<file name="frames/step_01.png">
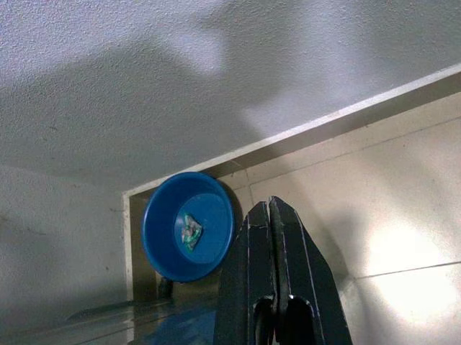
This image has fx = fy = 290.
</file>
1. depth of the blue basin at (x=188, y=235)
It's roughly 83.7 cm from the lens.
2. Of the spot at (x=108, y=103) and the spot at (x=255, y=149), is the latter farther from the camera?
Yes
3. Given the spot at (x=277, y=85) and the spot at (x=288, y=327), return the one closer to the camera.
Closer: the spot at (x=288, y=327)
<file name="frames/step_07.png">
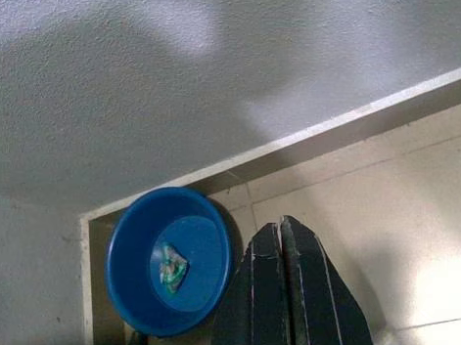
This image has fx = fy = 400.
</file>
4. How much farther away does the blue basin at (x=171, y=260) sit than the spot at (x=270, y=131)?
Approximately 17.6 cm.
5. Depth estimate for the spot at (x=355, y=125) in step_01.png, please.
Looks like 69.1 cm.
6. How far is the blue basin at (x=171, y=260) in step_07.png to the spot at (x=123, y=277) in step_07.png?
approx 10.3 cm
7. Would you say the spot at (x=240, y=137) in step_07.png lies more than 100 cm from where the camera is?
No
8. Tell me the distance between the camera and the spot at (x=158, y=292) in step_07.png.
85.0 cm.
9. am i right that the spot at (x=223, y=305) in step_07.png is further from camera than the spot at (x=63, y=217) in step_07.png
No
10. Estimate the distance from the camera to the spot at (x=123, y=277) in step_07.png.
It's roughly 81.8 cm from the lens.
